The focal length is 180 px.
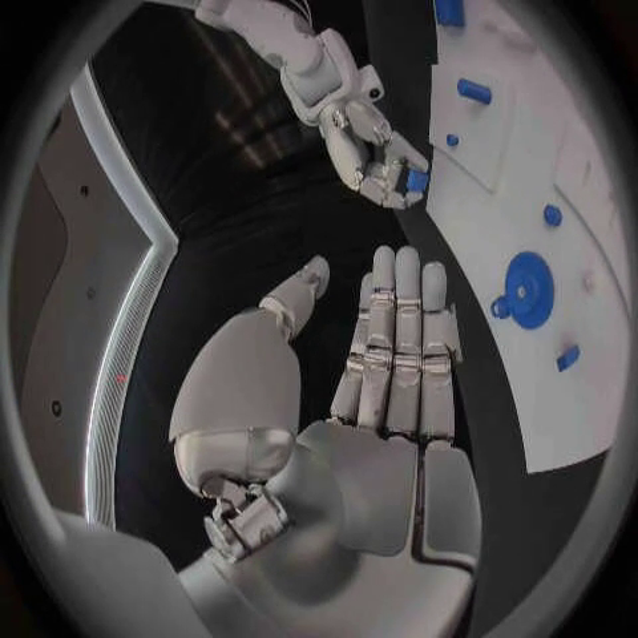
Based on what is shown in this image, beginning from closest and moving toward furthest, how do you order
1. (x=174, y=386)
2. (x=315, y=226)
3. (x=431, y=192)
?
1. (x=431, y=192)
2. (x=174, y=386)
3. (x=315, y=226)

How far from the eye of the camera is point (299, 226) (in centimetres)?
99.1

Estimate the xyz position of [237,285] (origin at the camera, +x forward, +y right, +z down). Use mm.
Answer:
(894, -449, -147)

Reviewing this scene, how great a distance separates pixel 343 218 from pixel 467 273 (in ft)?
2.659

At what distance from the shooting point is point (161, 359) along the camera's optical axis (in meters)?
0.782

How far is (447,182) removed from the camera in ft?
0.709

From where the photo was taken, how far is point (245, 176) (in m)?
1.132

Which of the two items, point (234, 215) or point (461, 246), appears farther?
point (234, 215)

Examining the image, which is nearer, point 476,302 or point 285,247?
point 476,302

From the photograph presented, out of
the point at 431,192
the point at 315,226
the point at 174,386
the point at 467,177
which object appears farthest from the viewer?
the point at 315,226

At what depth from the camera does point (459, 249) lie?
0.755 feet

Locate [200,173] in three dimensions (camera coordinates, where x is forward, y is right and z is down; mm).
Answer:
(1009, -916, -880)

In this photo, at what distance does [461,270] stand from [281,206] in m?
1.198

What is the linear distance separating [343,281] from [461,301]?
49.9cm

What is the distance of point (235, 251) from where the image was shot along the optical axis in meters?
1.041

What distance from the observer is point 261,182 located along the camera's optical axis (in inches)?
47.57

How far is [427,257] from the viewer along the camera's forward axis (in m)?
0.370

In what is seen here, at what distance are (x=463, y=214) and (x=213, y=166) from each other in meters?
1.504

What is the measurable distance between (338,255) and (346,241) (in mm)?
86

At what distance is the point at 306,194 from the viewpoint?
1157 millimetres

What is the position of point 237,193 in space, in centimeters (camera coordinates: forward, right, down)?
(122.4, -67.7, -80.9)

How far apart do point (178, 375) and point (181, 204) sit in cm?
119.1
